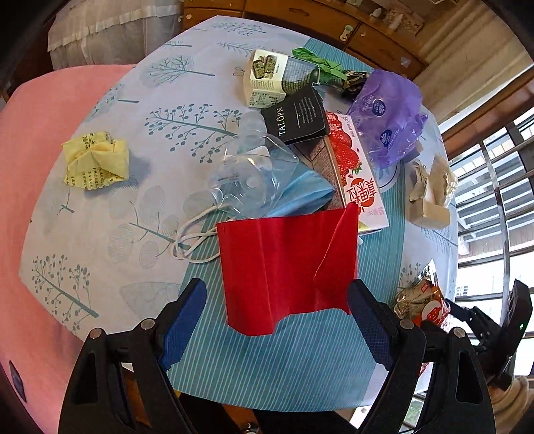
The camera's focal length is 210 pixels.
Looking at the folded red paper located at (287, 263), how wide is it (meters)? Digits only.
0.106
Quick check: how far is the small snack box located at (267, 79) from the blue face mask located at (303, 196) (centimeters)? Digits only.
17.5
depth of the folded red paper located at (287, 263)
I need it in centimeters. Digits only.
16.6
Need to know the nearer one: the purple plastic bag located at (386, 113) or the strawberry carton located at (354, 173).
strawberry carton
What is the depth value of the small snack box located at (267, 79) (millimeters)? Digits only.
213
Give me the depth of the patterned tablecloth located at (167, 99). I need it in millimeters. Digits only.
197
